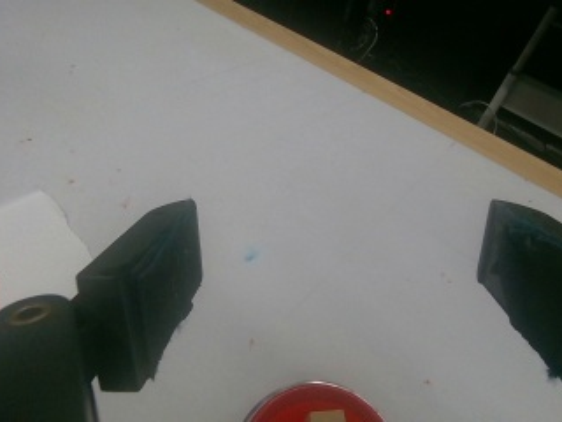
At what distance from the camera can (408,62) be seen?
1.735 m

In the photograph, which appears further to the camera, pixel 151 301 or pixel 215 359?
pixel 215 359

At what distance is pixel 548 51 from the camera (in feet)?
4.218

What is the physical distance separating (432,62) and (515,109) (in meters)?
0.412

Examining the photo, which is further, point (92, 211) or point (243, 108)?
point (243, 108)

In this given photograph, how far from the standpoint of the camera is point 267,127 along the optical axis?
0.359 m

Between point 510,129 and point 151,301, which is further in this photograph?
point 510,129

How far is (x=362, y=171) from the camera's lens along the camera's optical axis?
334 mm

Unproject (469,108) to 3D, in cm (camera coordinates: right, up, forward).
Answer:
(81.9, 44.6, 159.0)

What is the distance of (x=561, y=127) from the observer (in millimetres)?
1367

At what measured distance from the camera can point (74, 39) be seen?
417 mm

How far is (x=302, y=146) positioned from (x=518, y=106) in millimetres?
1472

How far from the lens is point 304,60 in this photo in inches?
18.62

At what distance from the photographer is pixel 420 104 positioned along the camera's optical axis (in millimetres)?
477

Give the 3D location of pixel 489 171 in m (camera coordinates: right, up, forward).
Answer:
(0.208, 0.040, 0.365)

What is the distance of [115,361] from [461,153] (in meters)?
0.387

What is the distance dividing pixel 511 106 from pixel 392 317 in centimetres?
156.5
